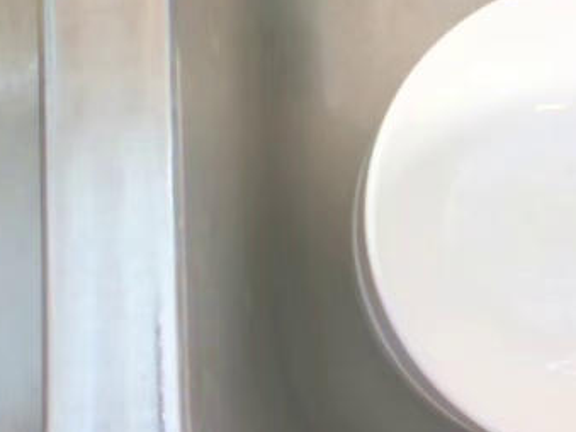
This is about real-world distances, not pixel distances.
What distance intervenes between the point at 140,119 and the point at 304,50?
0.588 ft

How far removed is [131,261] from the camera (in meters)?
0.237

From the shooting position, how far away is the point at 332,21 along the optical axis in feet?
1.354

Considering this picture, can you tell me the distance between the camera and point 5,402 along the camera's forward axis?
40.9 centimetres

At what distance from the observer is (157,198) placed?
0.784 ft

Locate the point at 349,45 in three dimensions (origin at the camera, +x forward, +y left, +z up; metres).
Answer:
(0.413, -0.025, 0.070)

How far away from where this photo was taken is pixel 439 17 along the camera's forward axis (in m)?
0.412

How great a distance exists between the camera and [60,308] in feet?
0.773

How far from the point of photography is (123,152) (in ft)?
0.787

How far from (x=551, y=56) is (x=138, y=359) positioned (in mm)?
140

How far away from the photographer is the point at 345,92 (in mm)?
412

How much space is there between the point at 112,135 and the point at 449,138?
97 millimetres

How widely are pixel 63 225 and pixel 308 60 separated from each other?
0.632ft

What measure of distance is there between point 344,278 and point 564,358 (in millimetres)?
136

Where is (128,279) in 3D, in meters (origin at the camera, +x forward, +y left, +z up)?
(0.237, 0.037, -0.015)

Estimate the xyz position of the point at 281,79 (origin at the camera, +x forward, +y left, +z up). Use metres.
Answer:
(0.403, 0.003, 0.054)

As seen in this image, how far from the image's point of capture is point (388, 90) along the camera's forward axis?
1.349 feet
